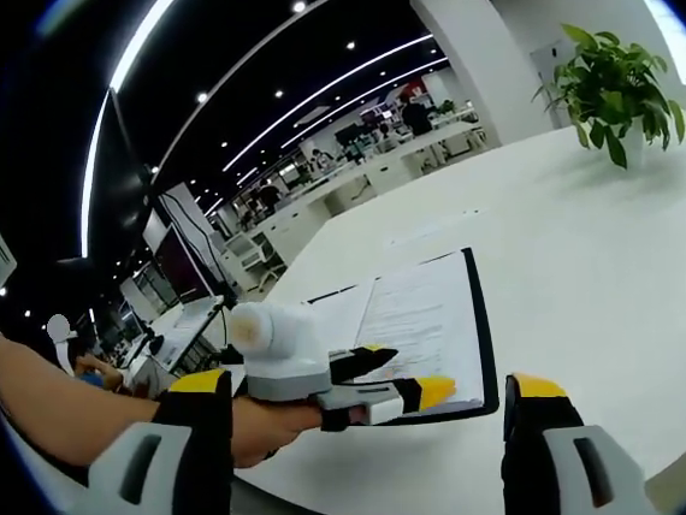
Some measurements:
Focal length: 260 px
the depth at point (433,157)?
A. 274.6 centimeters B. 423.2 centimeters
B.
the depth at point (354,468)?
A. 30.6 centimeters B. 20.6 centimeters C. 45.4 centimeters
B.
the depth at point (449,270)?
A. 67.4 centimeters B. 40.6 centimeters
B.
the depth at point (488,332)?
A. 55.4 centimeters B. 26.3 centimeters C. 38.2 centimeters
B.
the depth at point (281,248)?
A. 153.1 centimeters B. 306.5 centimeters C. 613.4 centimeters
B.
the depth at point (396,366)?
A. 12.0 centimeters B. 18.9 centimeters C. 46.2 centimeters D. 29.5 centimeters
D.
